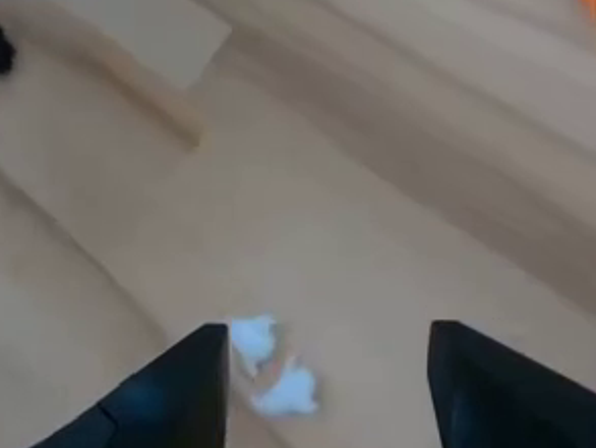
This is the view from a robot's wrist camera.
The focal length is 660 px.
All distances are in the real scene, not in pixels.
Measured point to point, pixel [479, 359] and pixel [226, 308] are 20.8 cm apart.
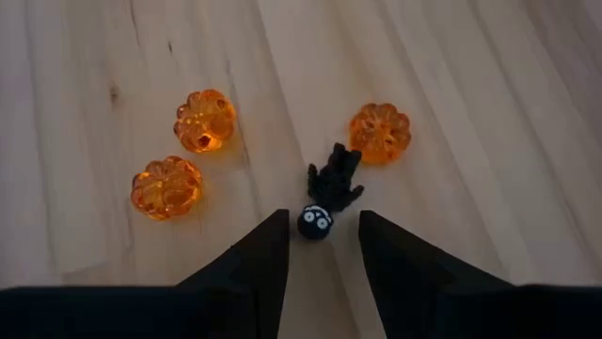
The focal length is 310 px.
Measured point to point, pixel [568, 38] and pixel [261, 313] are 16.9 cm apart.
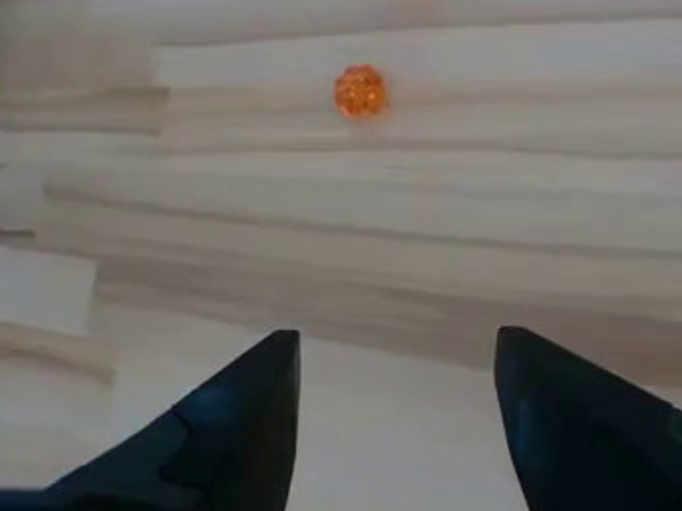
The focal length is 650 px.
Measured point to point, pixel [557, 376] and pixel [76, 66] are 36.6 cm apart.
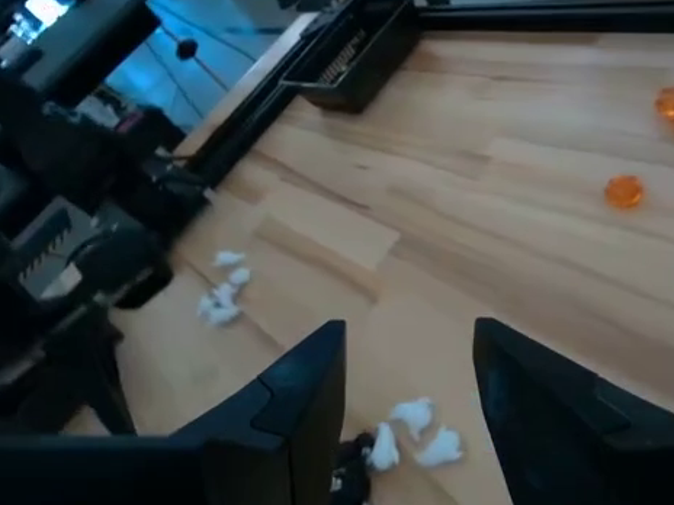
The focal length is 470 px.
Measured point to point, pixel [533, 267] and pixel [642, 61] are 20.6 cm apart.
